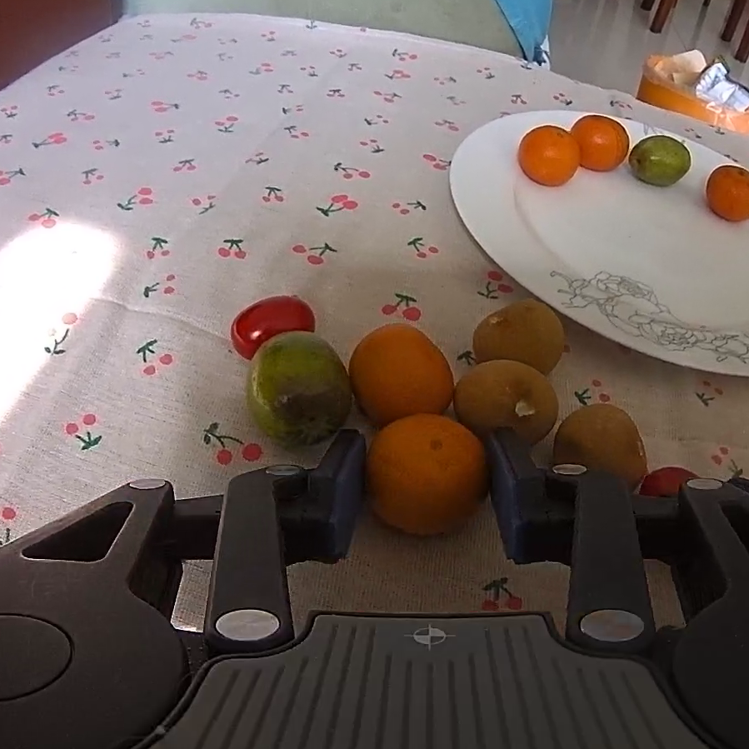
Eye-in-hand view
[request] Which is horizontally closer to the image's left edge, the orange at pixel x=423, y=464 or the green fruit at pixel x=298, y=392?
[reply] The green fruit.
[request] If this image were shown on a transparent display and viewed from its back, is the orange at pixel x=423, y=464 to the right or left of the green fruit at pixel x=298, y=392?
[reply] Left.
